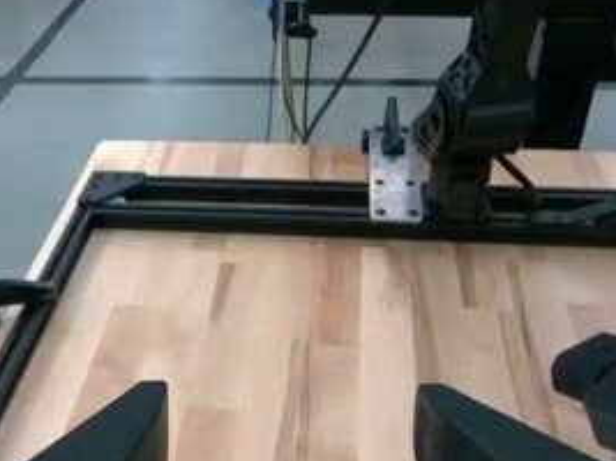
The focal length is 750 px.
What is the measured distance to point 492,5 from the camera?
592 millimetres

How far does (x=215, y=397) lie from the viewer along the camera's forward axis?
1.868 feet

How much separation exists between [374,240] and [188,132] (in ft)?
6.59

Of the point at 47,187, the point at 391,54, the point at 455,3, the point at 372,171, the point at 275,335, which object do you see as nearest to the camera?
the point at 275,335

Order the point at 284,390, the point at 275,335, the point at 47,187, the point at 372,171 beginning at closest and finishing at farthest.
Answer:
the point at 284,390 < the point at 275,335 < the point at 372,171 < the point at 47,187

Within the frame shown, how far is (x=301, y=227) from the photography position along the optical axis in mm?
741

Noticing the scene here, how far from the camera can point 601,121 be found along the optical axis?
1.08 metres

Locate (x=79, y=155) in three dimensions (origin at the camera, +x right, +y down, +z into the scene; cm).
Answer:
(-78.5, -25.7, 251.0)

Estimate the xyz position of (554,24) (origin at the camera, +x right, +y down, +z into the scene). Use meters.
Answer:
(0.295, -0.248, 0.960)

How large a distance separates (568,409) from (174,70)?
272.2 cm

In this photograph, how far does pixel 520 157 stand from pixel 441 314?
27.7 cm

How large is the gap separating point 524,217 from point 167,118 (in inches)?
84.75

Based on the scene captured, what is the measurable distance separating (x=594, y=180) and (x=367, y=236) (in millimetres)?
254

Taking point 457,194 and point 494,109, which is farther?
point 457,194

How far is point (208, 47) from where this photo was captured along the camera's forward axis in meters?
3.26

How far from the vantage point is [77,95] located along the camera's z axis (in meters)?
2.89

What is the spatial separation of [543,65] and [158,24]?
2764mm

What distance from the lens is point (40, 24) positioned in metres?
3.49

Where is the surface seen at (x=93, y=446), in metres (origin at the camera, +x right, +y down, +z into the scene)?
(-0.024, 0.024, 0.079)

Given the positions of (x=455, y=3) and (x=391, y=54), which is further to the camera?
(x=391, y=54)

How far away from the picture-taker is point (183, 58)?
124.06 inches

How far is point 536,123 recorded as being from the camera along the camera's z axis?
1041mm
